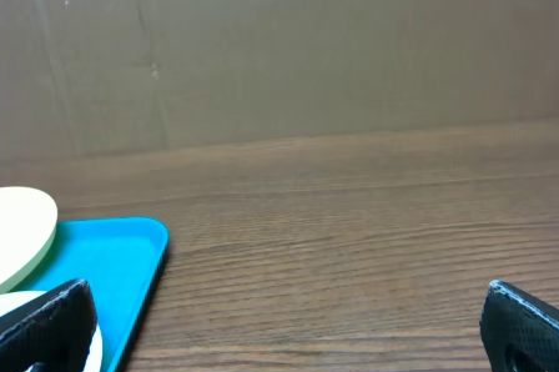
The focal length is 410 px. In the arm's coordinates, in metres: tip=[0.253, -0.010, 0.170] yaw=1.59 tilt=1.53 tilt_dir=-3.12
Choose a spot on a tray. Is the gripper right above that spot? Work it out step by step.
Tray: at (109, 267)
Spot straight below the gripper: below the picture
Error right in the picture ~ -0.185 m
Error up in the picture ~ 0.224 m
Picture right, in the arm's axes = (cos(yaw), sin(yaw)) = (cos(1.59), sin(1.59)) = (-0.019, 1.000)
Picture up, in the arm's axes = (-sin(yaw), cos(yaw)) = (-1.000, -0.019)
Move = error right * picture right + error up * picture up = -0.185 * (-0.019, 1.000) + 0.224 * (-1.000, -0.019) = (-0.220, -0.189) m
Goal = tip + move = (0.253, -0.010) + (-0.220, -0.189) = (0.033, -0.199) m
Distance to move = sqrt((-0.220)**2 + (-0.189)**2) = 0.290 m
Lined up (within 0.02 m)? 0.290 >= 0.02, so no
